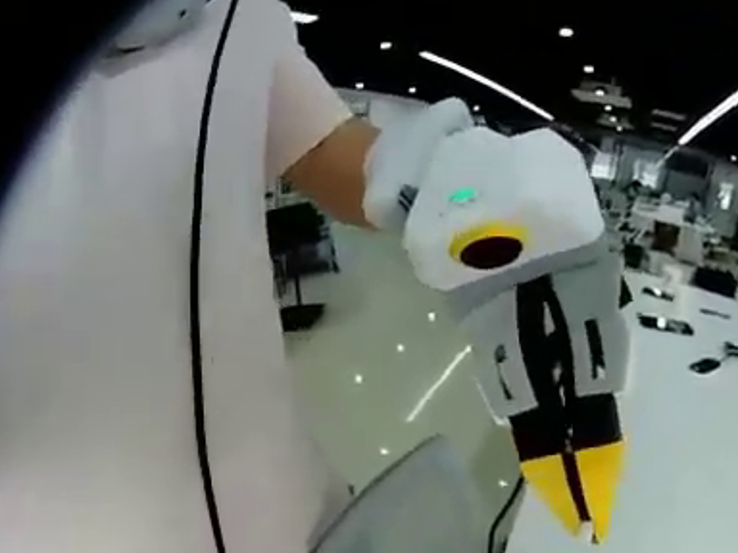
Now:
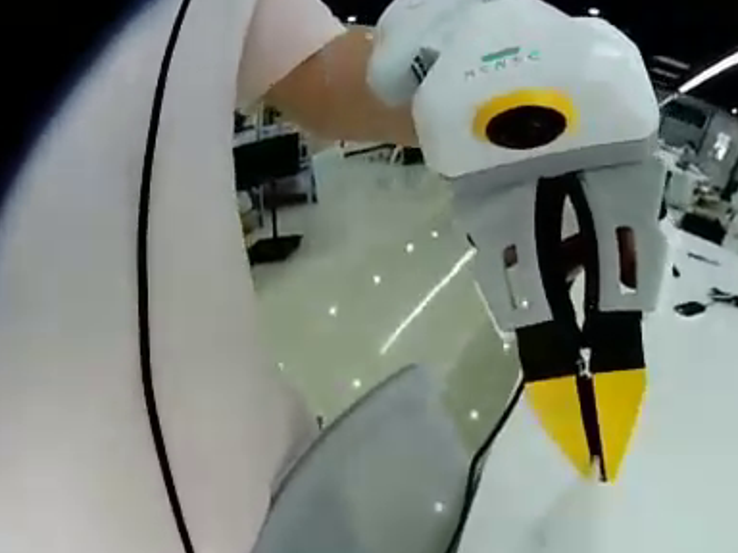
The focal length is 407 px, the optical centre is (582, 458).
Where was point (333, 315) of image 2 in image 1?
[359, 383]
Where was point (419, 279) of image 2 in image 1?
[442, 348]
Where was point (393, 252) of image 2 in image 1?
[415, 321]
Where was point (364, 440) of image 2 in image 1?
[393, 508]
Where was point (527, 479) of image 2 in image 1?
[552, 543]
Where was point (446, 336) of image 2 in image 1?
[471, 404]
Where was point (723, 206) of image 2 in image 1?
[733, 257]
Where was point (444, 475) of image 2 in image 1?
[473, 541]
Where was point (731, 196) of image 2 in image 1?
out of view
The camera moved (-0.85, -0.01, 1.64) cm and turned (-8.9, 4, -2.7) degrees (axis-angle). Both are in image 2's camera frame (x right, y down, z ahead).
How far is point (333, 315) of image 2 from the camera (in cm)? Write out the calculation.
Same point in image 1: (359, 383)
Lens distortion: too large to triangulate
Depth ~ 213.2 cm
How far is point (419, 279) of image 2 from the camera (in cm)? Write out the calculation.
Same point in image 1: (442, 348)
Lens distortion: too large to triangulate
Depth ~ 260.3 cm
